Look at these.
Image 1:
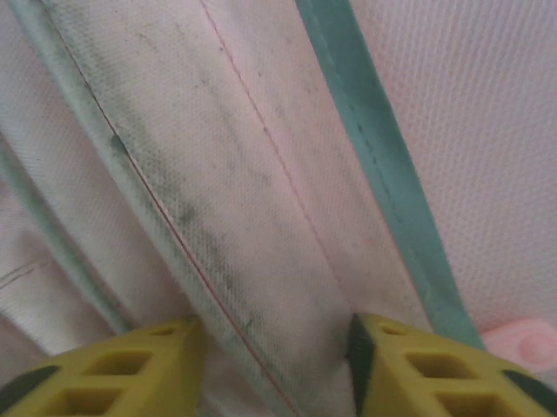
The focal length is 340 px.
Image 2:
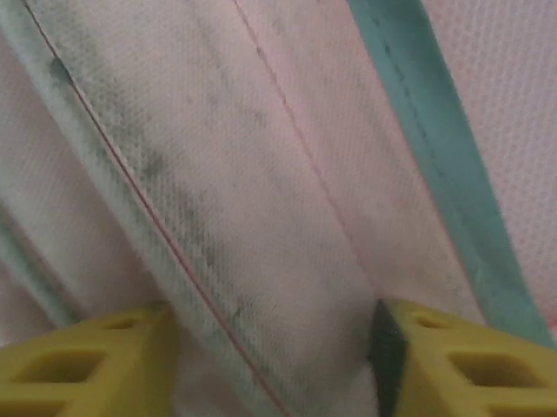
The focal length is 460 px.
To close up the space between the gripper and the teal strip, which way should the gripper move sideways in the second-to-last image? right
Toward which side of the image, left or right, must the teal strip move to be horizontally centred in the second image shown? left
